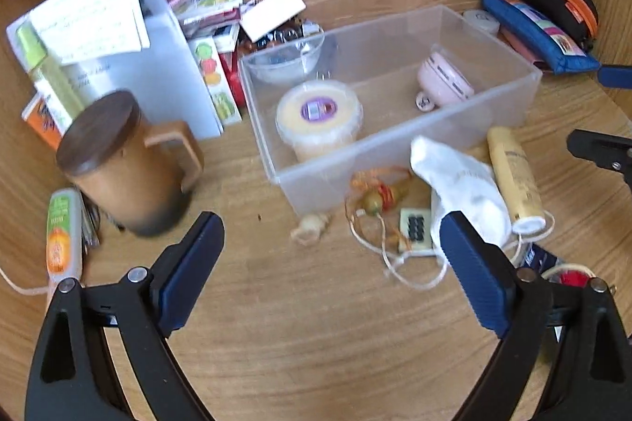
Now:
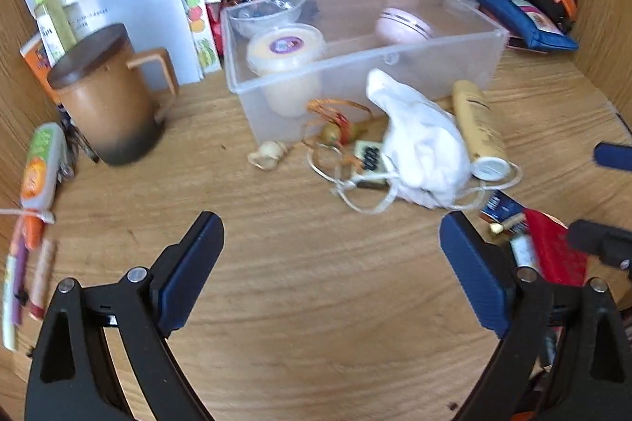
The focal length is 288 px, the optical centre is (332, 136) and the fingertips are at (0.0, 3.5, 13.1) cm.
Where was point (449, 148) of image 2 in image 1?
[494, 218]
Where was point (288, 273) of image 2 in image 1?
[343, 345]
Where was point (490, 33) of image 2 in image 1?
[526, 79]
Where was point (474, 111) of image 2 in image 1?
[512, 166]
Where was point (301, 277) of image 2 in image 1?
[357, 348]
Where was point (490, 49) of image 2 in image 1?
[524, 93]
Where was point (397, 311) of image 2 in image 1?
[446, 368]
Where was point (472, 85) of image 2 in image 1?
[507, 132]
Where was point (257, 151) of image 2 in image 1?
[298, 226]
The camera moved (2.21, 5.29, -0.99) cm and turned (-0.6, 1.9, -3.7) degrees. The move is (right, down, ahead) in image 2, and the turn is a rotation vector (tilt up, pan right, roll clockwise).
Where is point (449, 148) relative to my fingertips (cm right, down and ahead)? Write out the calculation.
Same point in image 1: (494, 218)
Lens distortion: too large to triangulate
Estimated depth ≈ 18.2 cm
Right of the camera ≈ 7.9 cm
Down from the camera ≈ 0.8 cm
From the fingertips = (right, down, depth) - fingertips = (7.9, 0.8, 18.2) - (0.0, 3.5, 13.1) = (7.9, -2.7, 5.1) cm
Is that point where the fingertips would close? no
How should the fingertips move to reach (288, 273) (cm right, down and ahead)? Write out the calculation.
Same point in image 1: (343, 345)
Lens distortion: too large to triangulate
Estimated depth ≈ 17.0 cm
Right of the camera ≈ -2.8 cm
Down from the camera ≈ 8.9 cm
From the fingertips = (right, down, depth) - fingertips = (-2.8, 8.9, 17.0) - (0.0, 3.5, 13.1) = (-2.8, 5.4, 3.9) cm
Is that point where the fingertips would close? no
